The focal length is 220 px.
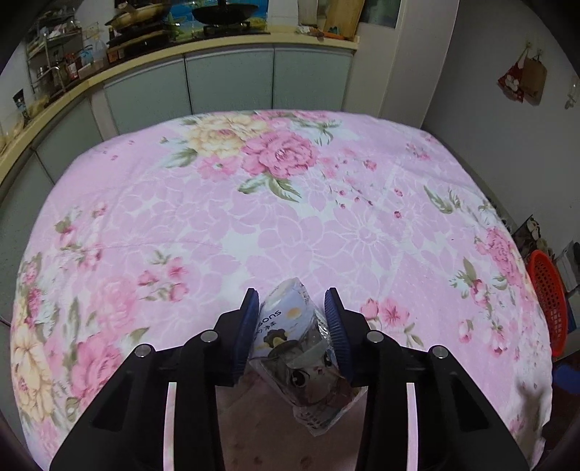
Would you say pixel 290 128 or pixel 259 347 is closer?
pixel 259 347

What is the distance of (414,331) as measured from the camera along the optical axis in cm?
13.6

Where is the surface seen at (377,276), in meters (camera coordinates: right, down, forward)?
(0.067, 0.027, 0.160)

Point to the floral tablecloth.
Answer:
(290, 217)

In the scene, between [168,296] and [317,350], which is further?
[168,296]

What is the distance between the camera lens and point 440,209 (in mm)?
206

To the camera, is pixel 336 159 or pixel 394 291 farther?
pixel 336 159

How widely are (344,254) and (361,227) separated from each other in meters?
0.033

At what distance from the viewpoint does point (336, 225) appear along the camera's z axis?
7.21 inches

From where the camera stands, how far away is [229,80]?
2.406 feet

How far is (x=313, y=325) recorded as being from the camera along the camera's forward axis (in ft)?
0.296

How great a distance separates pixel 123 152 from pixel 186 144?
90 mm

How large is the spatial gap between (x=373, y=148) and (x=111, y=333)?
0.330 m

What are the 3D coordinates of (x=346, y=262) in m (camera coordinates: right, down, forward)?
(0.043, 0.017, 0.165)

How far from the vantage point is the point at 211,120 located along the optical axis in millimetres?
255

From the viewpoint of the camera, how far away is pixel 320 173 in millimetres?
216

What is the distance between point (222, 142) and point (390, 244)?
20.4 centimetres

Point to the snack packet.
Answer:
[301, 351]

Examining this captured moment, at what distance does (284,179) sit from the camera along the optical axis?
0.206 m
